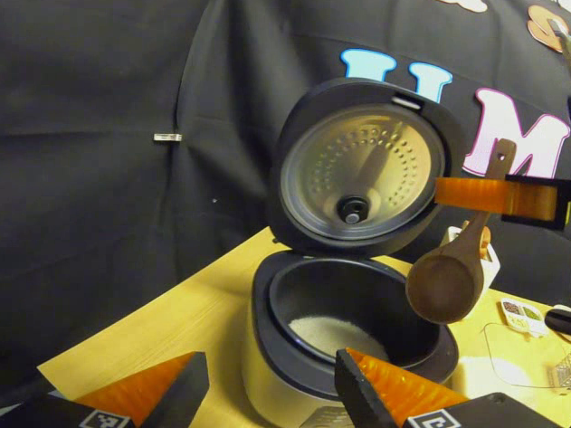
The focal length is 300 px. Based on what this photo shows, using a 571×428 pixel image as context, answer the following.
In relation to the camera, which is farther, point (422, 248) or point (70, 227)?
point (422, 248)

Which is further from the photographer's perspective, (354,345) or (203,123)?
(203,123)

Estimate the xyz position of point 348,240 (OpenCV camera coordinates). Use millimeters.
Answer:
(87, 40, 387)

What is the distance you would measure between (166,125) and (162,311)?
2.233ft

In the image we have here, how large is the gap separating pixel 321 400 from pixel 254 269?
0.436 m

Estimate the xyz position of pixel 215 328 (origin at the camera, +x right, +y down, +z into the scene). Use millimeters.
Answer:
(-104, 197, 396)

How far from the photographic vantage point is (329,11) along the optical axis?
0.714 metres

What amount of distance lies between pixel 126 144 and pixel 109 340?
2.048 ft

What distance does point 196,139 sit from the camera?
86.5 cm

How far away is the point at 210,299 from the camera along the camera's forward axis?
467mm

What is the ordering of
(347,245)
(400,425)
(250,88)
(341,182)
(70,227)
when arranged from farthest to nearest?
(250,88) > (70,227) > (347,245) > (341,182) > (400,425)

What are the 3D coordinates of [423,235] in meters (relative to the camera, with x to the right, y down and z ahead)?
(0.403, 0.069, 0.778)

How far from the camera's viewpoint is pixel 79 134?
56.5 centimetres

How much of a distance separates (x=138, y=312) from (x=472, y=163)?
0.888m

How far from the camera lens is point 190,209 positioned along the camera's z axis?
0.918 metres

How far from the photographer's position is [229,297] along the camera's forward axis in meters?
0.486

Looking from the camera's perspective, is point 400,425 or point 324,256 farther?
point 324,256

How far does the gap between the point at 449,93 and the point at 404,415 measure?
879 mm

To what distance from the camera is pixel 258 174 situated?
87.2cm

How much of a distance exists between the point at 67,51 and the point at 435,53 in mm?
995

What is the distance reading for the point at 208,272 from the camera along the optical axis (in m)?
0.552

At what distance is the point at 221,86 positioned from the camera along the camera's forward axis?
2.705ft

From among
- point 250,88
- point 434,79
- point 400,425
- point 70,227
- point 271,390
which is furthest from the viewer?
point 250,88
